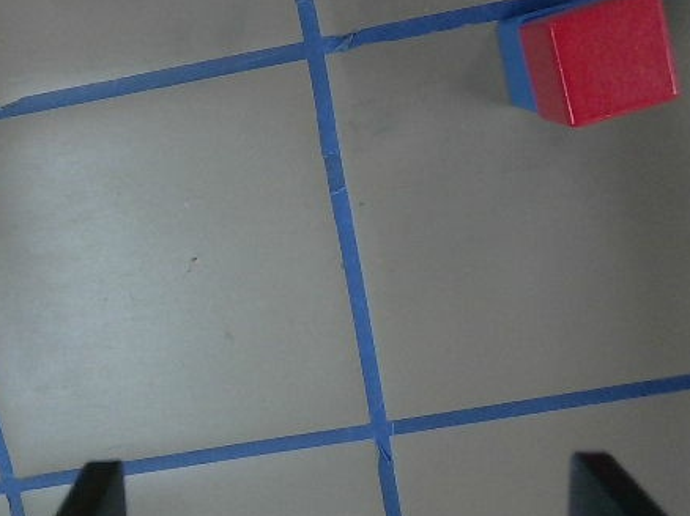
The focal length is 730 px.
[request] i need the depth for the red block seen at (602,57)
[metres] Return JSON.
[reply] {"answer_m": 0.320}
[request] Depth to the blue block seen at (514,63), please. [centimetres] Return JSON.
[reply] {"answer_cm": 39.0}
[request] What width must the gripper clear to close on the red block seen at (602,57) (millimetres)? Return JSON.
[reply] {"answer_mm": 62}
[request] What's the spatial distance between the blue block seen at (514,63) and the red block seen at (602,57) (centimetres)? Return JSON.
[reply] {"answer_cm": 7.3}
